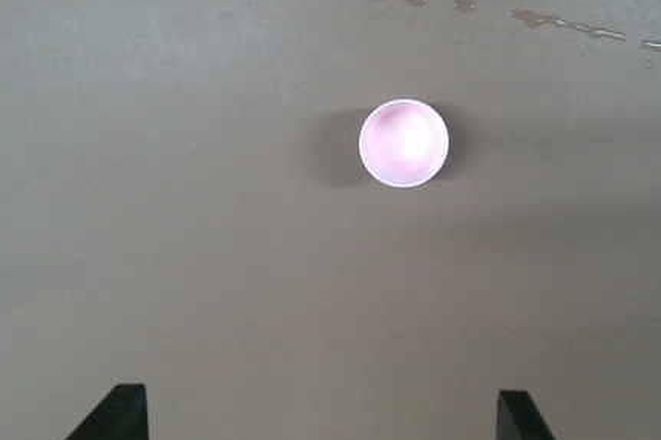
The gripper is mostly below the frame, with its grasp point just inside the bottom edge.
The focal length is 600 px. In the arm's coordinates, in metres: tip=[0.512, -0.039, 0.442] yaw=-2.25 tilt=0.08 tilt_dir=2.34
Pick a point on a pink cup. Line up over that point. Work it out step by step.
Pink cup: pixel (402, 137)
Going straight down, the gripper lands at: (354, 185)
Gap right in the picture ≈ 0.049 m
Gap up in the picture ≈ 0.048 m
Picture right, in the arm's axes = (cos(yaw), sin(yaw)) = (cos(-2.25), sin(-2.25)) = (-0.628, -0.778)
Picture up, in the arm's axes = (-sin(yaw), cos(yaw)) = (0.778, -0.628)
Move = gap right · picture right + gap up · picture up = 0.049 · (-0.628, -0.778) + 0.048 · (0.778, -0.628) = (0.007, -0.068) m
New position = tip + move = (0.512, -0.039) + (0.007, -0.068) = (0.519, -0.107) m
Length of the move = √(0.007² + (-0.068)²) = 0.068 m
Lined up before moving (within 0.02 m)? 0.068 ≥ 0.02, so no
